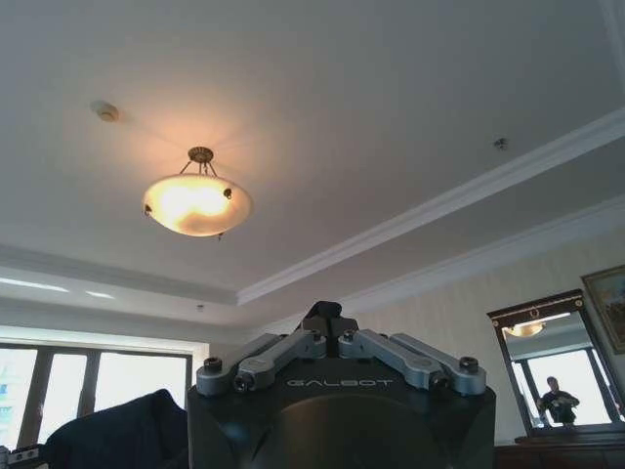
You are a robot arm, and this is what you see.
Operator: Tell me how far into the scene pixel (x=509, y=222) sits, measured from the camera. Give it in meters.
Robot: Around 3.146 m
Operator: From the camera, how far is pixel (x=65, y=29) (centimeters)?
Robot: Around 151.9 cm
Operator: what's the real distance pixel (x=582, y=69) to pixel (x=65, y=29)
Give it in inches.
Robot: Around 94.2 in
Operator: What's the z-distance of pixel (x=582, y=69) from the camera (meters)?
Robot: Around 1.916 m
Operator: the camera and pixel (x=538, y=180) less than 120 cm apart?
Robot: Nope
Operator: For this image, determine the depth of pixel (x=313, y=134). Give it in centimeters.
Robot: Around 217.3 cm
